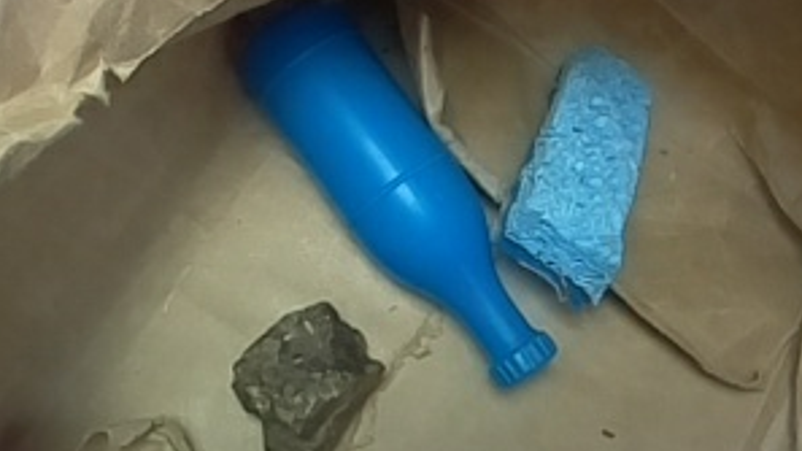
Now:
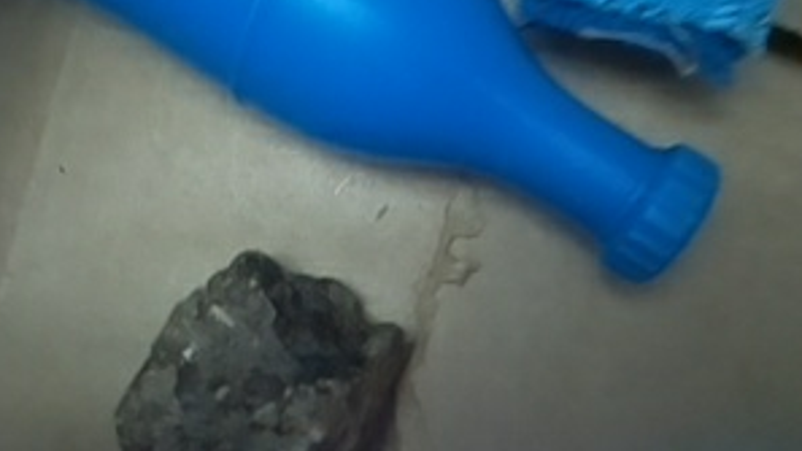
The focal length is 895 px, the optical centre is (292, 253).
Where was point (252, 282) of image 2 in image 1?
[326, 317]
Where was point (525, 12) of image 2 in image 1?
[498, 242]
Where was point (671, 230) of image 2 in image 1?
[522, 367]
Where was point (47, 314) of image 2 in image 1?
[205, 292]
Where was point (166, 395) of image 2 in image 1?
[273, 351]
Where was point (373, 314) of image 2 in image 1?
[371, 355]
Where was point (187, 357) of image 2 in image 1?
[287, 339]
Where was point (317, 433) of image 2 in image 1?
[335, 393]
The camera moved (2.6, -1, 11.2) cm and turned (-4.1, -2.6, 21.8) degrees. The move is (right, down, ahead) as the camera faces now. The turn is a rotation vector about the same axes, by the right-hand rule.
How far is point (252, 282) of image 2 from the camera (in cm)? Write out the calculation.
Match in image 1: (326, 317)
Lens distortion: small
With the camera's turn undone = (326, 317) rotated by (4.1, 2.6, -21.8) degrees = (375, 230)
Disparity in x = 375 - 252 = 123 px
Pixels from centre = 375 - 292 = 83 px
Depth = (focal length * move right - pixels from centre * move ahead) / disparity = (895 * 2.6 - 83 * 11.2) / 123 = (2327 - 929.6) / 123 = 1397.4 / 123 = 11.4 cm
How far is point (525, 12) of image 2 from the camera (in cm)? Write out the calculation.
Match in image 1: (498, 242)
Lens distortion: small
With the camera's turn undone = (498, 242) rotated by (4.1, 2.6, -21.8) degrees = (510, 94)
Disparity in y = 94 - 12 = 82 px
Pixels from centre = 94 - 253 = -159 px
Depth = (focal length * move down - pixels from centre * move ahead) / disparity = (895 * (-1) - (-159) * 11.2) / 82 = (-895 - (-1780.8)) / 82 = 885.8 / 82 = 10.8 cm
